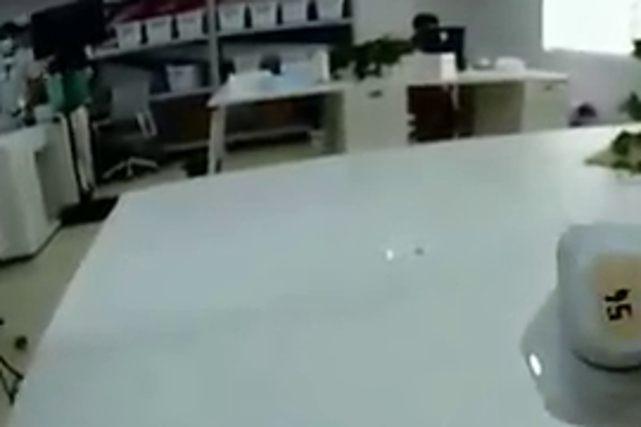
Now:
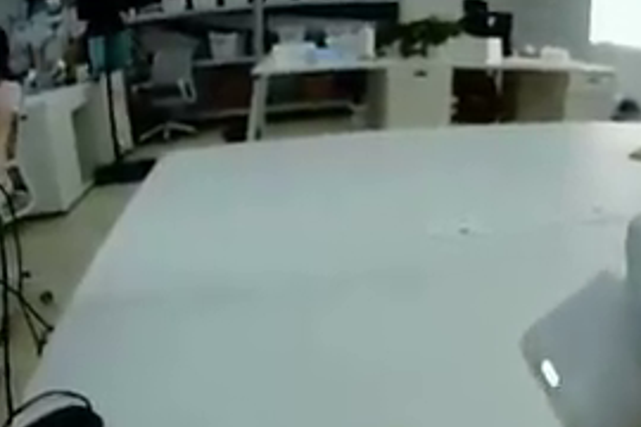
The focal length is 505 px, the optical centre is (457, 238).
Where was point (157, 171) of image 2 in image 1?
[120, 209]
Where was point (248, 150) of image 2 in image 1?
[209, 183]
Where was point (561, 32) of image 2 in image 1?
[514, 41]
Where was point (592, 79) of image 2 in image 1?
[547, 87]
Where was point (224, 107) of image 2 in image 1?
[184, 140]
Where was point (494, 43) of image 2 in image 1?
[448, 58]
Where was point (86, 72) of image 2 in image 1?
[45, 112]
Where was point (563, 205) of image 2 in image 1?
[518, 217]
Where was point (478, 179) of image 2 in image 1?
[432, 197]
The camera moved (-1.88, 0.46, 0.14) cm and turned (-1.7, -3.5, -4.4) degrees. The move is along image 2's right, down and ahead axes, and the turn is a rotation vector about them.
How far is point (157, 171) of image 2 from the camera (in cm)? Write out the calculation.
In image 1: (120, 209)
Lens distortion: too large to triangulate
Depth ≈ 85.2 cm
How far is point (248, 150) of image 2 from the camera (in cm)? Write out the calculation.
In image 1: (209, 183)
Lens distortion: too large to triangulate
Depth ≈ 98.2 cm
